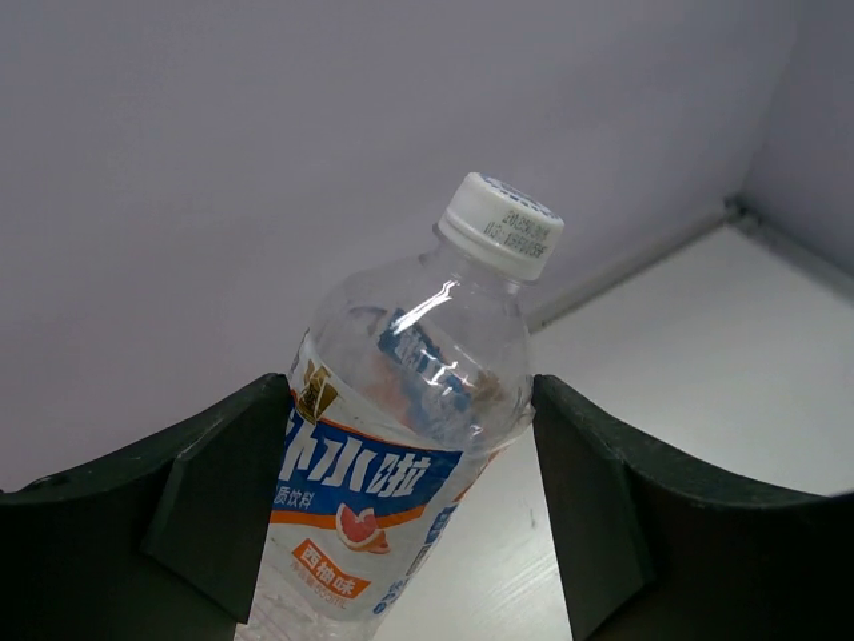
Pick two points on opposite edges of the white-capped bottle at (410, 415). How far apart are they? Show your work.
True size ~ 5.9 cm
Opposite edges: (292, 392), (513, 436)
Size in the image = sqrt((513 - 292)**2 + (436 - 392)**2) = 225 px
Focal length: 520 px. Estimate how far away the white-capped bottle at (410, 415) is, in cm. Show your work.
Distance = focal length * true size / size in the image = 520 * 5.9 / 225 = 13.6 cm
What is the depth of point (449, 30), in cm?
38.3
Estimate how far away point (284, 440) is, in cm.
14.0
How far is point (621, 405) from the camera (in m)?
0.57
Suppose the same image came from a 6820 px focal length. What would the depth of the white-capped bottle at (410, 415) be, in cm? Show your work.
Distance = focal length * true size / size in the image = 6820 * 5.9 / 225 = 178.8 cm
